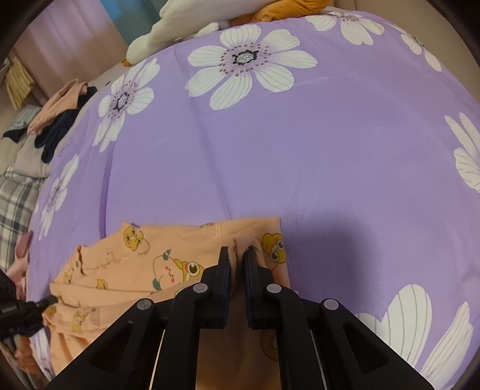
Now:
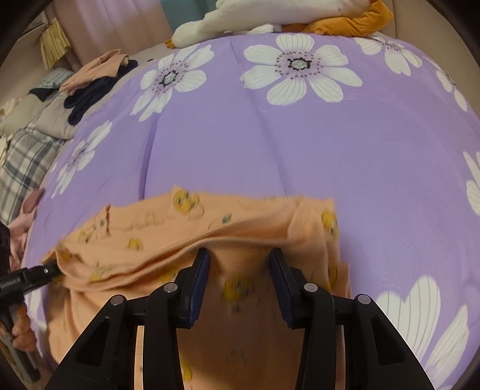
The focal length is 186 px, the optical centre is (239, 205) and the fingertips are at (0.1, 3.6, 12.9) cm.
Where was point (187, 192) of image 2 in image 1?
[133, 228]
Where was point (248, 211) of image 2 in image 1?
[187, 242]
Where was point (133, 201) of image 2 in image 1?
[96, 240]
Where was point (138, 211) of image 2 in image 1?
[101, 250]
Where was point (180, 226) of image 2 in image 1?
[132, 262]
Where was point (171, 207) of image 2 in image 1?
[123, 244]
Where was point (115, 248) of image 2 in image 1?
[90, 288]
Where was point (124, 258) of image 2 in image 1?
[96, 296]
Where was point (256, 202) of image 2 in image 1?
[193, 231]
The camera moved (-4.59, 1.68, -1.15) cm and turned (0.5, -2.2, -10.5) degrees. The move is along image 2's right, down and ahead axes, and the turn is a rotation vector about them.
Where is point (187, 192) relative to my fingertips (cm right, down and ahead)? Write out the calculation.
Same point in image 1: (133, 228)
Lens distortion: too large to triangulate
Depth ≈ 16.7 cm
Right of the camera ≈ -4.9 cm
Down from the camera ≈ -1.3 cm
From the fingertips = (right, down, depth) − fingertips = (-4.9, -1.3, 16.7) − (0.1, 3.6, 12.9) = (-5.0, -4.9, 3.8) cm
Is that point where the fingertips would close? no
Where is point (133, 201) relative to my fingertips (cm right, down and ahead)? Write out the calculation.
Same point in image 1: (96, 240)
Lens distortion: too large to triangulate
Depth ≈ 19.4 cm
Right of the camera ≈ -12.6 cm
Down from the camera ≈ -0.5 cm
From the fingertips = (right, down, depth) − fingertips = (-12.6, -0.5, 19.4) − (0.1, 3.6, 12.9) = (-12.7, -4.1, 6.5) cm
Is that point where the fingertips would close? no
